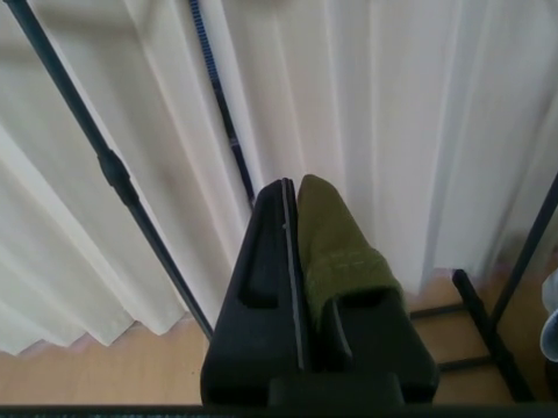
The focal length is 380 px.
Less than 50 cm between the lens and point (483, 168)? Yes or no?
no

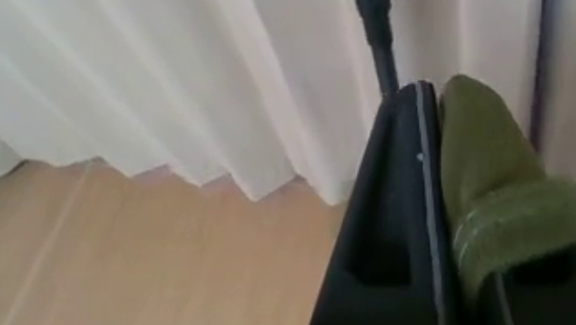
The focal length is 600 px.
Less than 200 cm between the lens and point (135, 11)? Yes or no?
yes

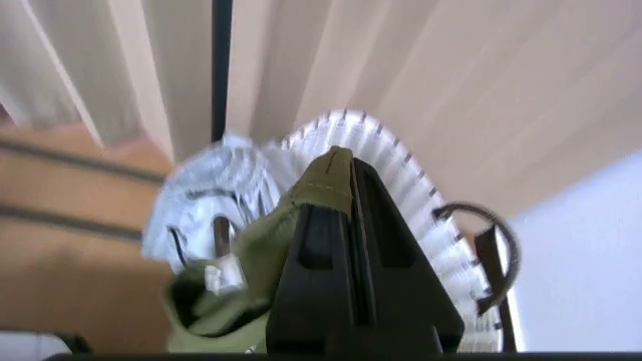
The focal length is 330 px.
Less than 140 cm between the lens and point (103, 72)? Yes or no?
yes

